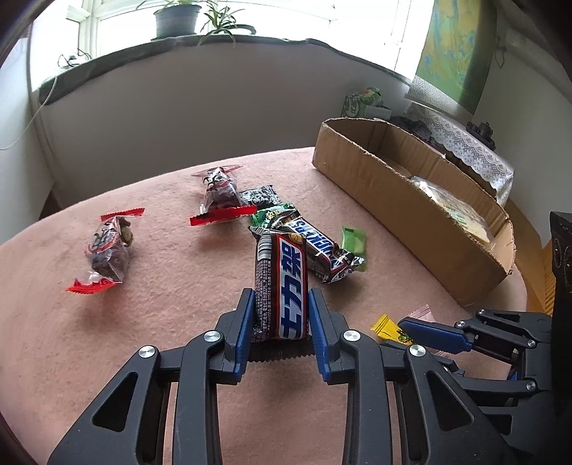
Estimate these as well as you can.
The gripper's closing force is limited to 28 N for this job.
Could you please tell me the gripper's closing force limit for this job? The gripper's closing force limit is 28 N.
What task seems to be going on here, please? Picking up wrapped sweets
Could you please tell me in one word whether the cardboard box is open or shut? Open
Depth reading at the chocolate bar at [282, 286] (centimeters)? Roughly 11.1 centimeters.
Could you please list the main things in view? Wrapped sweets, cardboard box, table, robot grippers, potted plants
